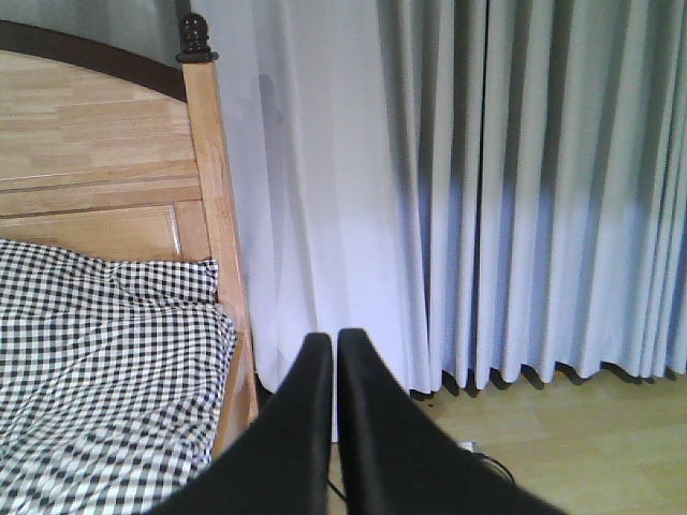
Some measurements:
Need depth of the point at [666, 387] from the camera. A rough figure will do. 1.7 m
Let me know the depth of the point at [601, 340]. A rough figure will do. 1.7 m
From the camera, how far is the point at [52, 20]? A rough figure will do. 1.2 m
Which sits in front relative to the camera, the point at [144, 72] or the point at [435, 456]? the point at [435, 456]
Kindly provide the distance between the point at [435, 456] and the point at [601, 340]. A rough figure will do. 1.8 m
Estimate the distance from the camera to the point at [411, 86]. A rough figure will do. 1.3 m
